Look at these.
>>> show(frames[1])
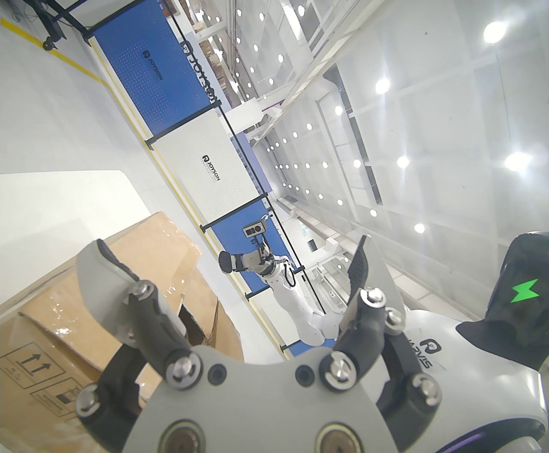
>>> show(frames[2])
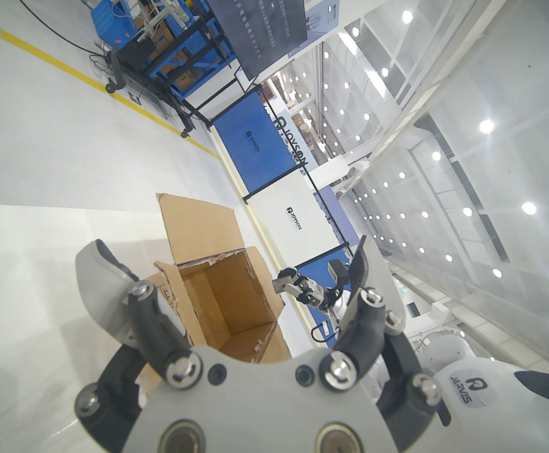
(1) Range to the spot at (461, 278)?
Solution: 5.61 meters
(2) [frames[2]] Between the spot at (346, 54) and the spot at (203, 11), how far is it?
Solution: 4.06 meters
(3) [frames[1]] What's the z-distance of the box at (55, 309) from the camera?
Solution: 0.14 meters
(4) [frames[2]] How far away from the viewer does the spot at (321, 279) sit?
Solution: 3.19 meters
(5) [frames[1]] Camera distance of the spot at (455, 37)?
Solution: 2.66 meters
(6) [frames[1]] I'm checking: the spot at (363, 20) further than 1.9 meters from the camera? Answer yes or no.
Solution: yes
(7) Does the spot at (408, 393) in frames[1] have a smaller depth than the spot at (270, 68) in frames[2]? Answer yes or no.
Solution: yes
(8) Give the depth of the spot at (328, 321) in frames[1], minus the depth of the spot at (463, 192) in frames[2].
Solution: -3.64 meters
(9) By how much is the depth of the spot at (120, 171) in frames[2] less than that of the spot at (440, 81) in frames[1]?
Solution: 1.86 meters
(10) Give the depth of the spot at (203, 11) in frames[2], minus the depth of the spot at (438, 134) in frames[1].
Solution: -1.88 meters
